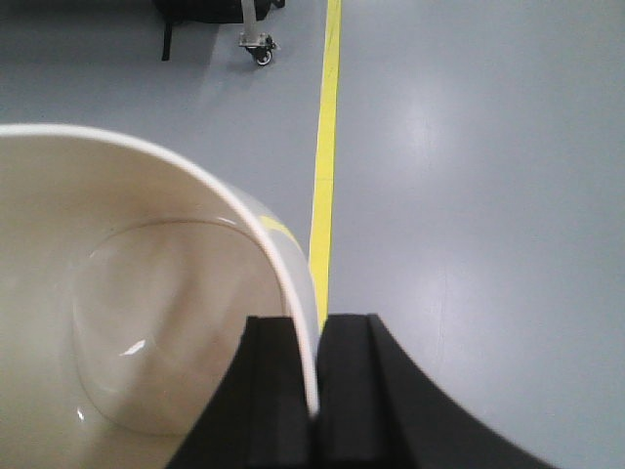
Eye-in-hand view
Q: Looking at this photo, is the point at (127, 322) or the spot at pixel (240, 159) farther from where the picture was taken?
A: spot at pixel (240, 159)
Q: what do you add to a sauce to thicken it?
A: Cornstarch or a flour roux.
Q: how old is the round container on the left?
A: Can't tell its age from a photo.
Q: distance from camera to the spot at pixel (242, 375)? Measure in m. Number only.
A: 0.09
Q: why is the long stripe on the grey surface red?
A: It's not red, it's yellow.
Q: So how far away from us is the spot at pixel (65, 94) in this picture? Measure in m. Number only.
A: 1.75
Q: I need to know which of the spot at pixel (272, 181) and the spot at pixel (407, 434) is farther from the camera.
A: spot at pixel (272, 181)
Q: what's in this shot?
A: A pale round container is close up on the left above a dark gripper, with a grey surface, a yellow stripe and a small caster wheel behind it.
